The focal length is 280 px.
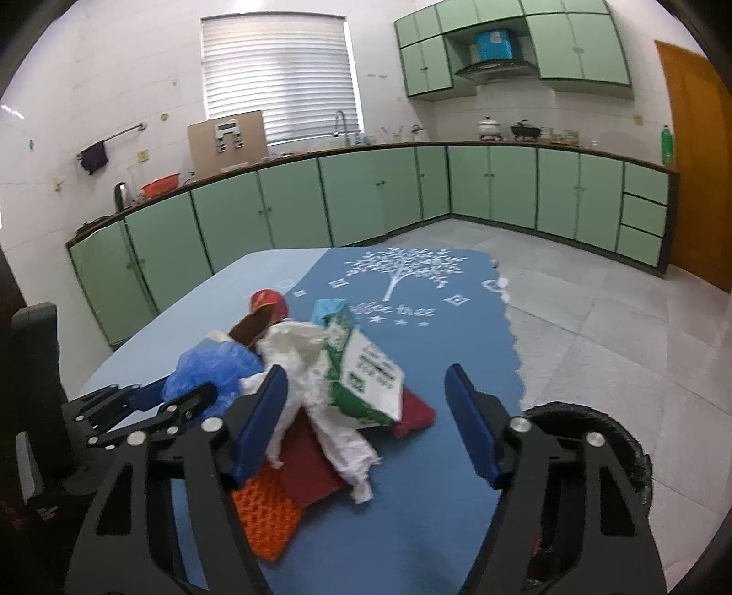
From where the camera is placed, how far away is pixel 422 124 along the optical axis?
268.5 cm

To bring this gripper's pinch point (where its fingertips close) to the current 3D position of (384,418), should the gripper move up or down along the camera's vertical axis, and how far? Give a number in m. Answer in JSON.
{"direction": "down", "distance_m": 0.042}

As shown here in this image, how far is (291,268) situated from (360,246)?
5.446 feet

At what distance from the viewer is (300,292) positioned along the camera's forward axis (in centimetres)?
43.9

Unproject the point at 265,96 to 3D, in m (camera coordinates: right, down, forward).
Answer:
(-0.835, -1.648, 1.723)

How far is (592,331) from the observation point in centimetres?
92.0

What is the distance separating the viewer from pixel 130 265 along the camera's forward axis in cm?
113.9

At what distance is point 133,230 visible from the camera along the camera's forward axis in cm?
109.2

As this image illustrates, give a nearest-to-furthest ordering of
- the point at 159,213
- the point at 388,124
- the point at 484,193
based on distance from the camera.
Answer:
the point at 159,213 → the point at 484,193 → the point at 388,124

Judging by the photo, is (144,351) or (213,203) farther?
(213,203)

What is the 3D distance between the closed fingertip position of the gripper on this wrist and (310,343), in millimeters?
68

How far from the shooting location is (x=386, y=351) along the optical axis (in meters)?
0.291

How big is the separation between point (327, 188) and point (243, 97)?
1106 millimetres

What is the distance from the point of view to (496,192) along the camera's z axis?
6.959ft

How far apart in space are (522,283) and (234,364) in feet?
4.910

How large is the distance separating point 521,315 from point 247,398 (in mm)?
1264

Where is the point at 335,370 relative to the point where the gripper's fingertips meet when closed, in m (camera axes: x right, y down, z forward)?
(-0.022, 0.008, 0.041)

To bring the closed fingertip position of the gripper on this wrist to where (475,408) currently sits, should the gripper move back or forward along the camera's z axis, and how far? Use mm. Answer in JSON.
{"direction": "back", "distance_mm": 45}

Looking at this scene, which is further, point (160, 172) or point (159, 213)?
point (160, 172)

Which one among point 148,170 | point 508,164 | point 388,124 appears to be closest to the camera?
point 148,170

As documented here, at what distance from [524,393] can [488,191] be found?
2.401 metres

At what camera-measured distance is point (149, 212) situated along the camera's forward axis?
1135mm

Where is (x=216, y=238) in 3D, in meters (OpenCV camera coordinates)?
(-0.922, -0.372, 1.492)

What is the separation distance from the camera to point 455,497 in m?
0.149

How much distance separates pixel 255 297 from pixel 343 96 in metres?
2.570

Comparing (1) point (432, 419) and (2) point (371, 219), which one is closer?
(1) point (432, 419)

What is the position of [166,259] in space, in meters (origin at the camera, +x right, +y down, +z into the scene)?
(-1.159, -0.228, 1.291)
